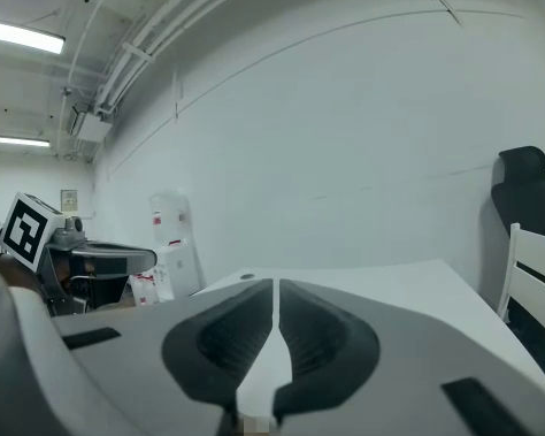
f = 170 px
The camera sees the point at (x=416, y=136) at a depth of 65.8 cm.
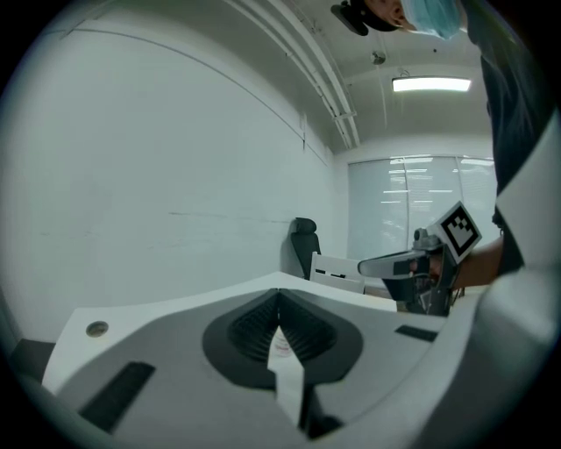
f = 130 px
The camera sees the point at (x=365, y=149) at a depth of 226.0 cm.
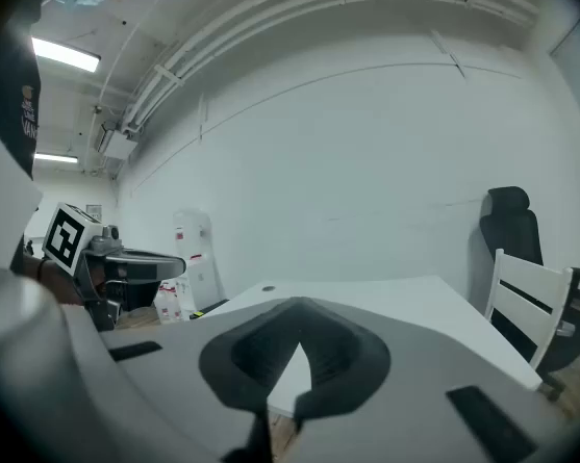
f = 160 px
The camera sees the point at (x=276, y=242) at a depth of 113.2 cm.
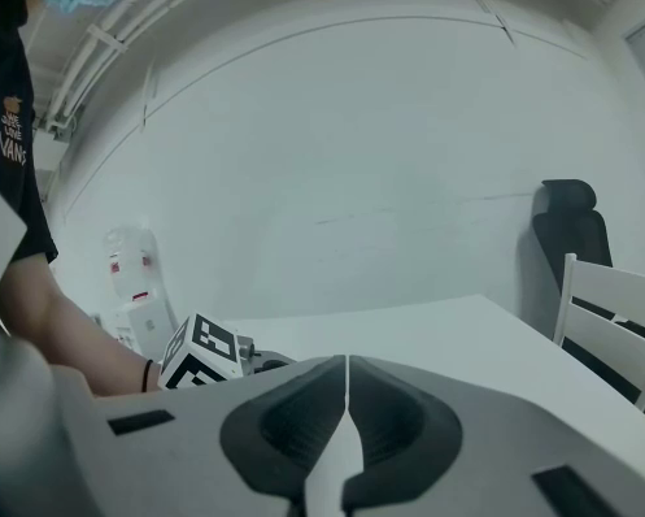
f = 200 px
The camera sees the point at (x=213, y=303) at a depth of 102.2 cm.
